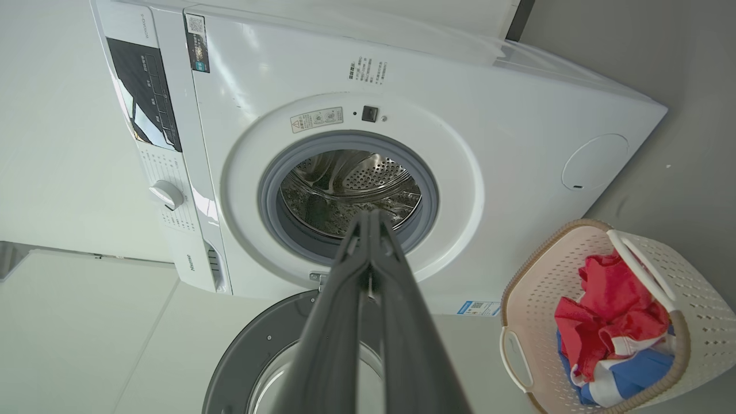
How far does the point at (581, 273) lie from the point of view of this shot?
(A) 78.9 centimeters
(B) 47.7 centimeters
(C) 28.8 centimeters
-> (B) 47.7 centimeters
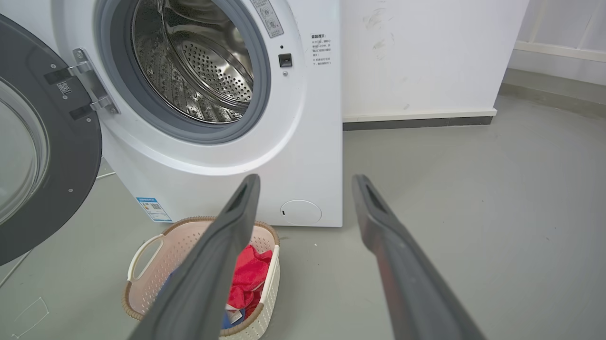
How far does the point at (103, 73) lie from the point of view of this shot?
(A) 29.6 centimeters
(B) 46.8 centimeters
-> (B) 46.8 centimeters
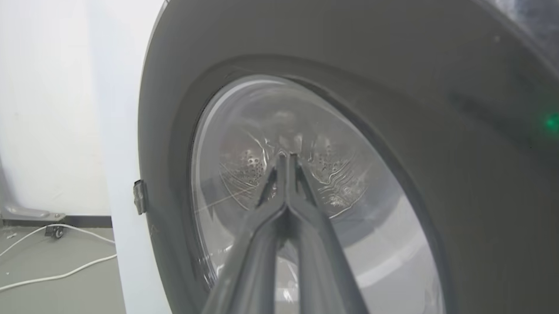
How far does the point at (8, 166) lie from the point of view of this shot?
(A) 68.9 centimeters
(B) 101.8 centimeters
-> (B) 101.8 centimeters
